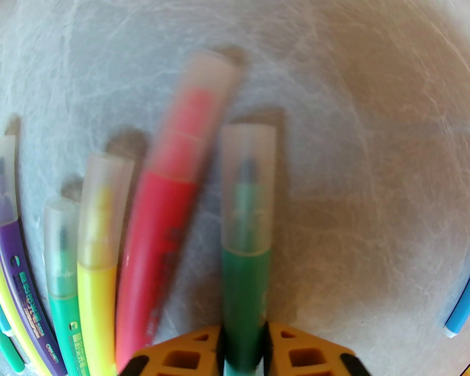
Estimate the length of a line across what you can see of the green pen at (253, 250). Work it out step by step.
Real span ≈ 1.4 cm
Edge pixels: (223, 250), (270, 250)
Span in pixels = 270 - 223 = 47 px
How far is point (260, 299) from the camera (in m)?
0.075
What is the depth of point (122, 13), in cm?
6.1
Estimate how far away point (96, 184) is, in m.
0.071
